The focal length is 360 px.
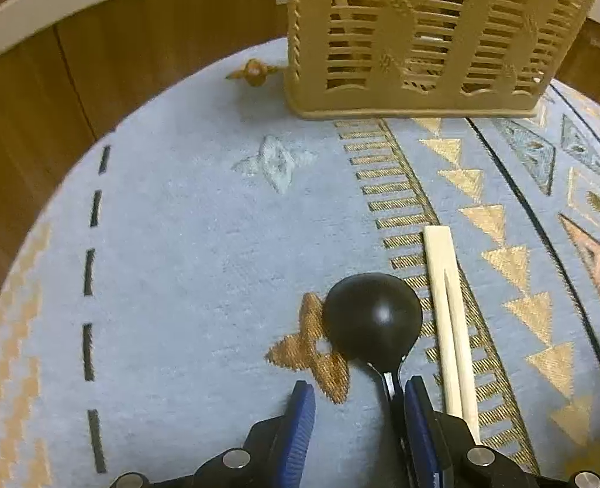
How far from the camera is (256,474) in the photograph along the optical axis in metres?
0.070

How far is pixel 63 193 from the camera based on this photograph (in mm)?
192

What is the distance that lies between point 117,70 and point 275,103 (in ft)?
0.782

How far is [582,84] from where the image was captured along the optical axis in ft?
1.583

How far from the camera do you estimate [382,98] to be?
7.88 inches

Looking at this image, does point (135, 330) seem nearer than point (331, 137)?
Yes

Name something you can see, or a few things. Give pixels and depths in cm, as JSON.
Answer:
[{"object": "blue patterned cloth", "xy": [186, 242], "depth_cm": 16.5}, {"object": "black spoon", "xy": [373, 318], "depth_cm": 12.6}, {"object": "tan slotted utensil basket", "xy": [444, 26], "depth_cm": 15.8}]

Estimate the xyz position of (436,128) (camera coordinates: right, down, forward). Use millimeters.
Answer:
(81, -74, 205)

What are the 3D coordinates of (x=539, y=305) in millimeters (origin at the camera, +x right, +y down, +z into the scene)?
(111, 26, 139)

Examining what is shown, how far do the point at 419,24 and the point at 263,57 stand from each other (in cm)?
13.8

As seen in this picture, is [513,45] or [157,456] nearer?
[157,456]

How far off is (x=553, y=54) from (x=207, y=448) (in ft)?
0.959

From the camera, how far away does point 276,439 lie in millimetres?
85

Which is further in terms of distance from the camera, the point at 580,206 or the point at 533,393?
the point at 580,206

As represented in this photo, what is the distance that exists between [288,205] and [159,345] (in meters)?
0.087

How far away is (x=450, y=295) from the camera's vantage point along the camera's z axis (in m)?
0.141

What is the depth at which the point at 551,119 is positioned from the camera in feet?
0.728

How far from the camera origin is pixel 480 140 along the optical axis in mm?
200
